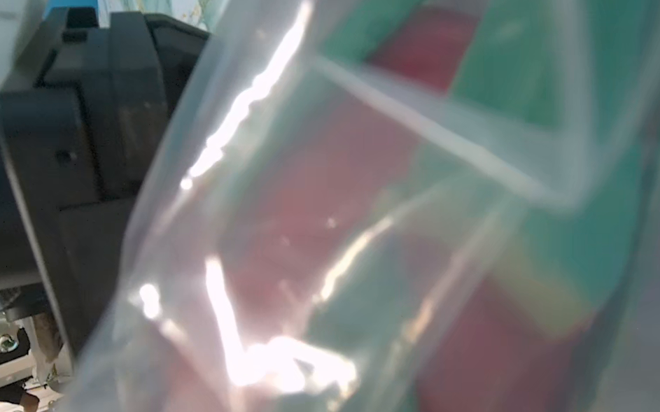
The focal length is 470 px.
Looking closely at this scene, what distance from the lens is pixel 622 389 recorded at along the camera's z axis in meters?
0.12

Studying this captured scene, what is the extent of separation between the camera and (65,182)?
0.295ft

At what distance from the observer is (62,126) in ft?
0.28

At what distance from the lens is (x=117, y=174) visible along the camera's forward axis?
0.10m

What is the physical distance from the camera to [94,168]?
9.1cm

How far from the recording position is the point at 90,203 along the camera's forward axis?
9.4cm

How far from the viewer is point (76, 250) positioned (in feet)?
0.31
